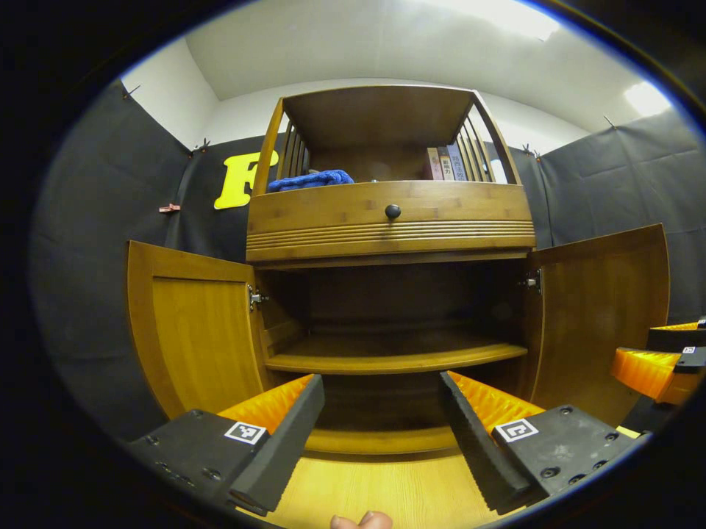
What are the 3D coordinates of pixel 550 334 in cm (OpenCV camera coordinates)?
(33.1, 13.6, 27.7)

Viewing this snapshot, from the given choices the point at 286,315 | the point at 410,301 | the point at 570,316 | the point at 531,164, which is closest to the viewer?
the point at 570,316

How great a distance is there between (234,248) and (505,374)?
39.91 inches

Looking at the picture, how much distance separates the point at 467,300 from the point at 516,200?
0.459m

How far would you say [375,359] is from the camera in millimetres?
431

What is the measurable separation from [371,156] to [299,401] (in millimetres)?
918

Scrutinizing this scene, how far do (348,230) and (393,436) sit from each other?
58.4 centimetres

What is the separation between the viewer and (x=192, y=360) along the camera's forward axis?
21.1 cm

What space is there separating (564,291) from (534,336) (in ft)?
0.424

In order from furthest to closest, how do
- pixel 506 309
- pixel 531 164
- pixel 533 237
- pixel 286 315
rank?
pixel 531 164
pixel 286 315
pixel 506 309
pixel 533 237

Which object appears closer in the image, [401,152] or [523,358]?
[523,358]

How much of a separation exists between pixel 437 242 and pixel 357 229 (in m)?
0.139

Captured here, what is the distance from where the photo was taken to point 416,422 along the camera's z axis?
1.644 ft

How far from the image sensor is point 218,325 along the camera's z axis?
11.36 inches

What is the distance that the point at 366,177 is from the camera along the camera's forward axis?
0.823 metres

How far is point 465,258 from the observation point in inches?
14.84

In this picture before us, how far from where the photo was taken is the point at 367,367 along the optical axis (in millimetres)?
384

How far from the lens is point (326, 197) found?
0.418 metres

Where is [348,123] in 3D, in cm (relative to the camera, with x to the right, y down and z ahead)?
(-3.0, -53.8, 66.2)

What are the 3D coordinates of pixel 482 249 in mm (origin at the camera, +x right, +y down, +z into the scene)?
(227, -31, 370)

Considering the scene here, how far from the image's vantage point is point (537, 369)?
292 millimetres

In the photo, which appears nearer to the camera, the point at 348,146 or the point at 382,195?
the point at 382,195
